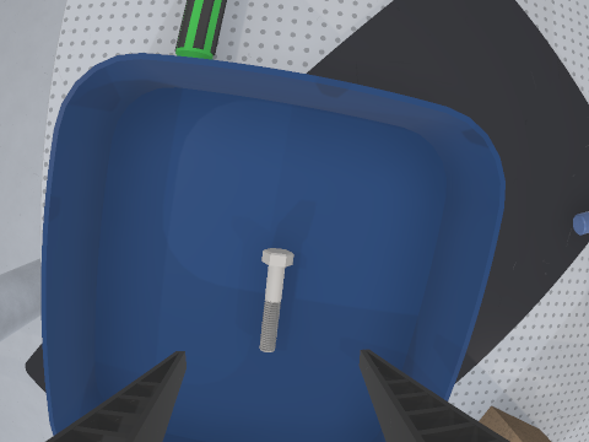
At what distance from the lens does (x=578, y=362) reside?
0.261 m

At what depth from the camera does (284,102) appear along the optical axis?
0.721 feet

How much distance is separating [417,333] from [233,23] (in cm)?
22.7

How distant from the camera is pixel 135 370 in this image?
0.239 m

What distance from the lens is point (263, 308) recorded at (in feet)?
0.776

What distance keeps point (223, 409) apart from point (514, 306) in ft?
0.719

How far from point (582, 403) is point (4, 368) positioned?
1331 millimetres

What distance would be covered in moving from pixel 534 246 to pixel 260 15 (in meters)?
0.242

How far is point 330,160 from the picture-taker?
22.7 centimetres

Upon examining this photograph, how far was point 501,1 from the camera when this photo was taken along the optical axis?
0.220 metres

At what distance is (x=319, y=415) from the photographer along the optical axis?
0.816ft

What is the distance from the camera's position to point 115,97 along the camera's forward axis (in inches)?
7.65

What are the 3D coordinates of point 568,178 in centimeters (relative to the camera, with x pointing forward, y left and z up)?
(23.8, -20.2, 3.1)

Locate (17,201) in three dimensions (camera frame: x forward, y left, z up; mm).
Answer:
(832, 714, 50)
